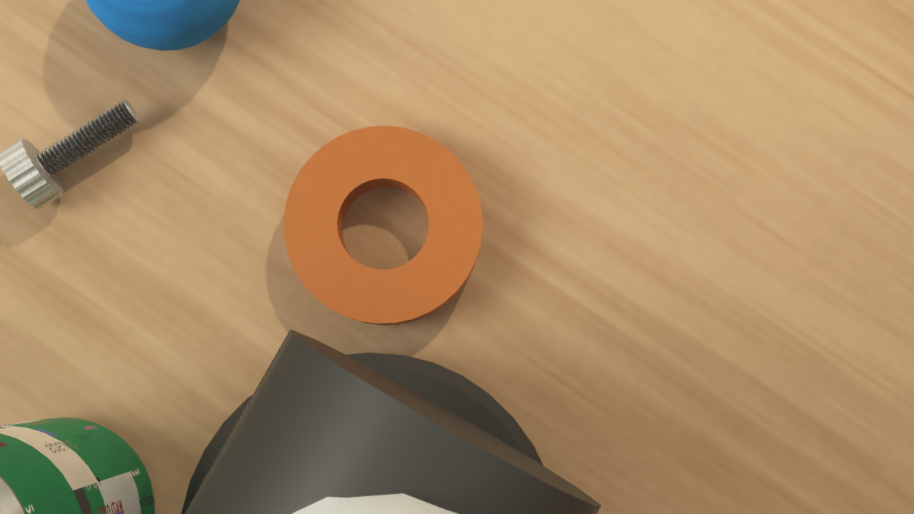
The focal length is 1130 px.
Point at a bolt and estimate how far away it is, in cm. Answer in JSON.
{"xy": [46, 165], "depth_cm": 40.0}
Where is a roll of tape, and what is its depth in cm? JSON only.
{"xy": [359, 174], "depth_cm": 39.6}
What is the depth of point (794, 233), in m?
0.413
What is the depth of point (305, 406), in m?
0.269
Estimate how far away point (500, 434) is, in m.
0.372
